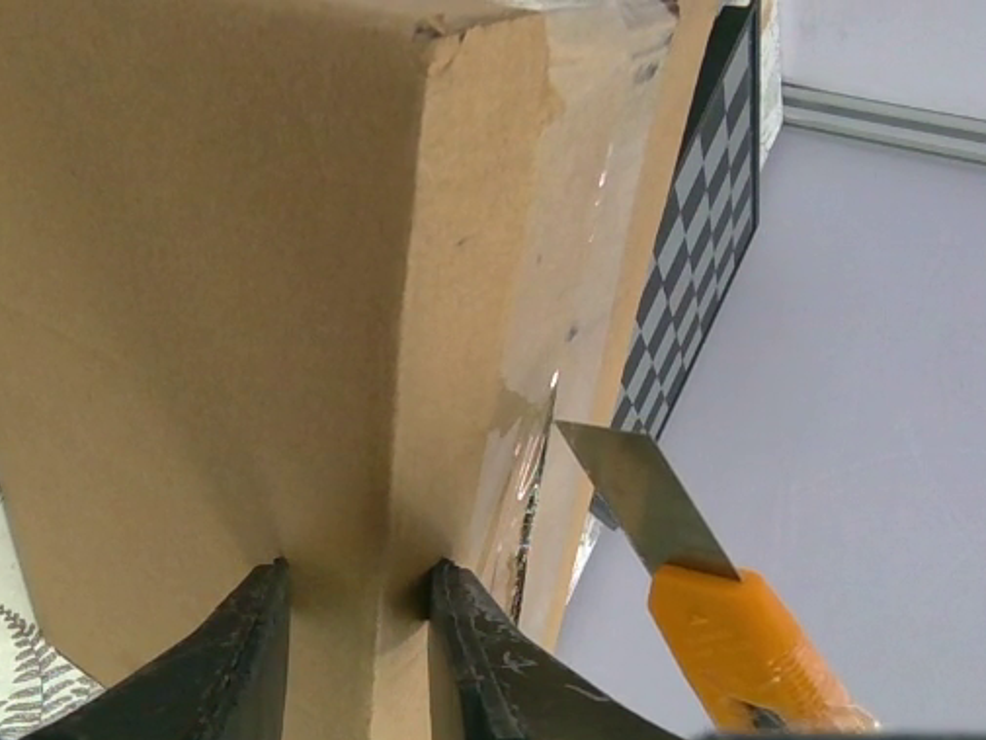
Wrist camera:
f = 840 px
Question: Compared to the slim orange cutter located at (768, 688), is the box located at (286, 205) down or up on screen?
Answer: up

Question: Would a 30mm advance of the gripper leave its fingertips short of the spot where they're even with the box located at (286, 205)?
Answer: no

Question: Which direction must the box located at (286, 205) be moved, horizontally, to be centred in the photograph?
Answer: right

Question: Looking at the image, are the gripper's fingertips to the left or to the right of the slim orange cutter located at (768, 688)?
Answer: left

